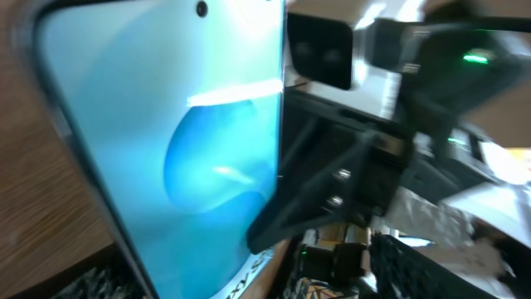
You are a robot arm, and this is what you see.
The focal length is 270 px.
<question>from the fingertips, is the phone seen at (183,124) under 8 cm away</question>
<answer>yes</answer>
